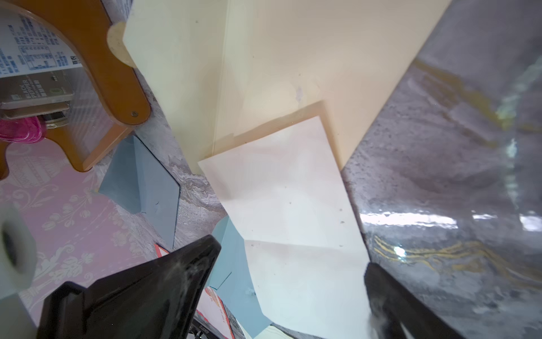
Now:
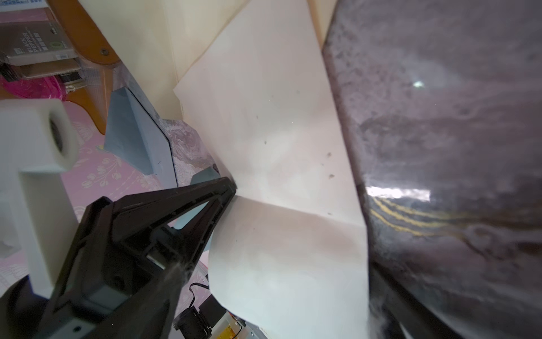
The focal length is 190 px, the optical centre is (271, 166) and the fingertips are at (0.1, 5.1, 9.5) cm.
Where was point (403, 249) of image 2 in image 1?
[395, 271]
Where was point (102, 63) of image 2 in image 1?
[128, 123]
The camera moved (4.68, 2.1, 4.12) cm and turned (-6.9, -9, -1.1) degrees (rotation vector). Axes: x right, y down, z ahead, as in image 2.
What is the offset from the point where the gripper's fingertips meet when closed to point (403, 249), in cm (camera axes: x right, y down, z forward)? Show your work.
Match in image 1: (395, 271)
Lens distortion: small
Without the rotation = (395, 271) rotated by (6.9, 9, 1.1) degrees = (431, 256)
Parallax in x = 431 - 403 = 28 px
Pixels from centre = 431 - 271 = 160 px
Depth = (focal length × move right - pixels from centre × move ahead) / parallax = (190 × 4.68 - 160 × 4.12) / 28 = (889.2 - 659.2) / 28 = 230 / 28 = 8.2 cm
Right of the camera ≈ 5.7 cm
Down from the camera ≈ 3.3 cm
Offset = (right, down, depth) - fingertips = (5.7, 3.3, 8.2) - (0.1, 5.1, 9.5) = (5.6, -1.8, -1.3) cm
Would the fingertips close on that exact spot? no
